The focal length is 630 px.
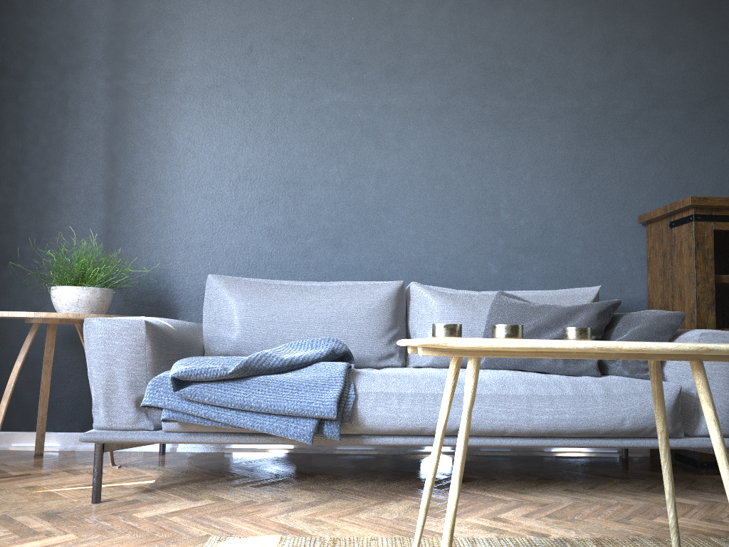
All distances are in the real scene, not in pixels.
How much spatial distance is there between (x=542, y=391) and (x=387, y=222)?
1236mm

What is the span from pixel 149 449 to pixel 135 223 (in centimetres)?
105

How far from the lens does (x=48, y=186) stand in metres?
2.98

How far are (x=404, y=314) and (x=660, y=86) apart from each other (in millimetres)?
1802

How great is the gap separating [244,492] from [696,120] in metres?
2.81

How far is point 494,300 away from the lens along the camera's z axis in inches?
104

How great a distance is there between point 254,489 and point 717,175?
2.70 metres

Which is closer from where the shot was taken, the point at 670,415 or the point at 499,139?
the point at 670,415

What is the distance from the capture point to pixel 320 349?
230 cm

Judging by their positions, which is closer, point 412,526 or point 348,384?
point 412,526

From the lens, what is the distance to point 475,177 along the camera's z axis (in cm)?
311

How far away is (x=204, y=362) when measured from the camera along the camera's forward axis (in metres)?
2.18

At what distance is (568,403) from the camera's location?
2.10 metres

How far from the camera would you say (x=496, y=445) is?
2.07 meters

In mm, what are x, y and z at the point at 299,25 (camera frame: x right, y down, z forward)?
(-322, -1276, 3119)

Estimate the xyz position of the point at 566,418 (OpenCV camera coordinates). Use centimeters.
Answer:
(66, 44, 207)

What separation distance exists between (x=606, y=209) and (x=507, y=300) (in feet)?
3.03

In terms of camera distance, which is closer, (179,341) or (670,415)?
(670,415)

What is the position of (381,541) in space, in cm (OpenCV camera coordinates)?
(4, 68, 168)

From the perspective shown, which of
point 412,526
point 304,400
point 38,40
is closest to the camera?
point 412,526

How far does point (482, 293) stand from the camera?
2776 mm

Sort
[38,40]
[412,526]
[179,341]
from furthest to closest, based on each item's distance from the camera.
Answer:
1. [38,40]
2. [179,341]
3. [412,526]

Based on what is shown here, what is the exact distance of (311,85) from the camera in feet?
10.2
